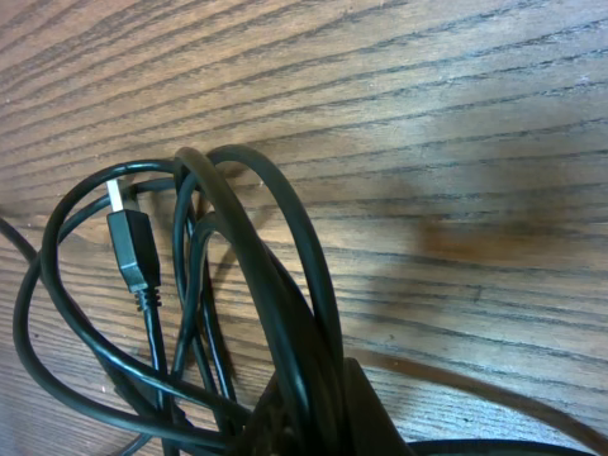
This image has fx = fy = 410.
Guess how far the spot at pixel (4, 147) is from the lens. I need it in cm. About 20.7 centimeters
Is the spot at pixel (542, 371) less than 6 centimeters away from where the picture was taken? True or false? False
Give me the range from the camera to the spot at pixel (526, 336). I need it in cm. About 11.4 centimeters
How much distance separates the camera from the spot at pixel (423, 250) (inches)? About 4.9 inches
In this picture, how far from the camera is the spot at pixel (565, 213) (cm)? About 10.5 centimeters
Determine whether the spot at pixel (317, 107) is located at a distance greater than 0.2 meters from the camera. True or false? False
